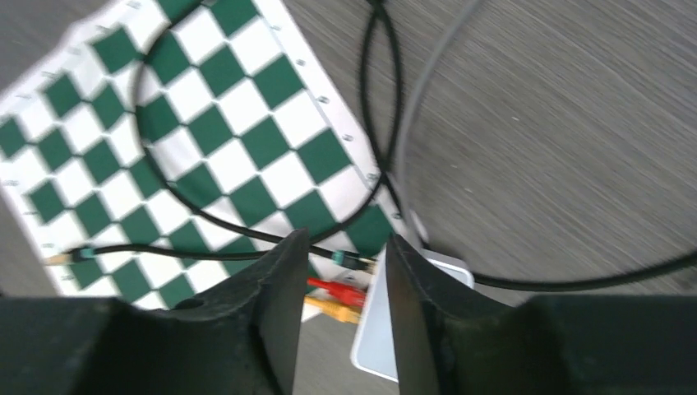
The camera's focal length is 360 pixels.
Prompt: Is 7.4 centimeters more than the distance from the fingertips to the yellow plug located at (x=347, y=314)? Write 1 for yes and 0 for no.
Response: 0

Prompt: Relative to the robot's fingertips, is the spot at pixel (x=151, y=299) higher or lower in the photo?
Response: lower

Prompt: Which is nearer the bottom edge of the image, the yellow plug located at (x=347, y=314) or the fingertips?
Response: the yellow plug located at (x=347, y=314)

